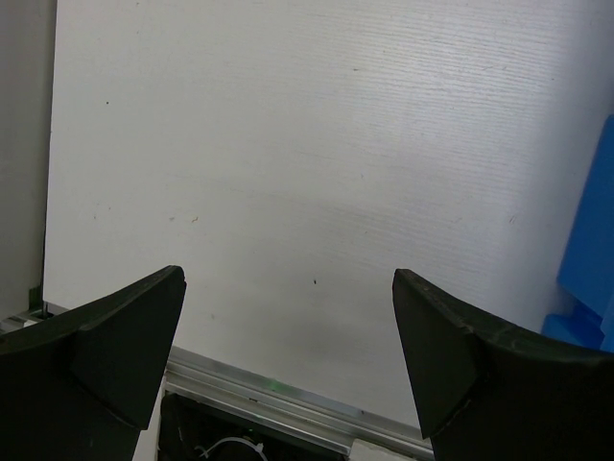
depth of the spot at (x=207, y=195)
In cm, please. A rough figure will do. 36 cm from the camera.
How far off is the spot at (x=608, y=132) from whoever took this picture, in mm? Close to 258 mm.
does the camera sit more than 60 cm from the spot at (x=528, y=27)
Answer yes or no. no
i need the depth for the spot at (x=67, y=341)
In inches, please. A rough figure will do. Somewhere near 3 in.
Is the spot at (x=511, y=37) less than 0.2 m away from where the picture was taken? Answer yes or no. no
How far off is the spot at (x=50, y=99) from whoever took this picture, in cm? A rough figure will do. Around 40 cm.
